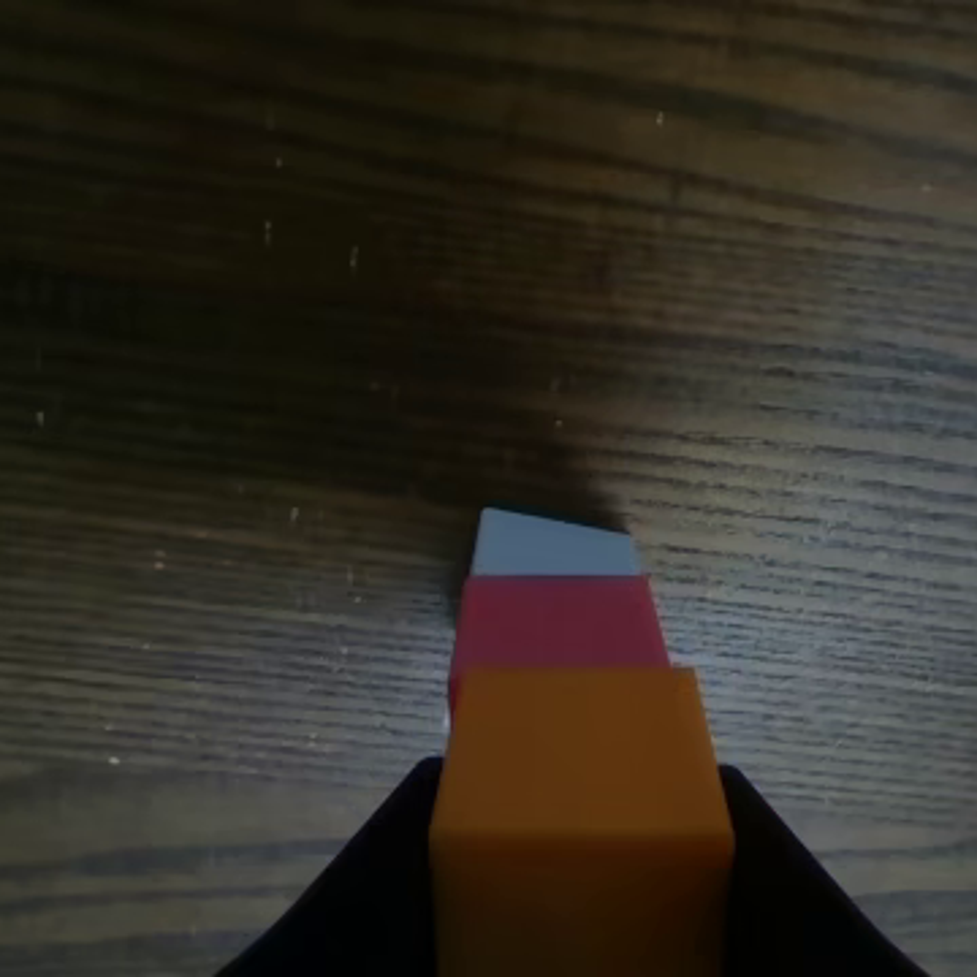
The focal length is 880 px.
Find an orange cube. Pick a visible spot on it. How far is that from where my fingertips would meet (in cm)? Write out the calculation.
Where the fingertips would meet: at (569, 816), depth ≈ 9.6 cm
Orange cube: at (582, 823), depth ≈ 7.7 cm
Forward = object depth - fingertip depth = 7.7 - 9.6 = -1.9 cm
Right of the fingertips ≈ 0.1 cm
Down from the fingertips ≈ -0.7 cm
Straight-line distance = √(forward² + right² + down²) = √((-1.9)² + 0.1² + (-0.7)²) = 2.0 cm
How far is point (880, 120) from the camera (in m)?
0.129
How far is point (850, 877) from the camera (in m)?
0.175
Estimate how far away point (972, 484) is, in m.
0.149
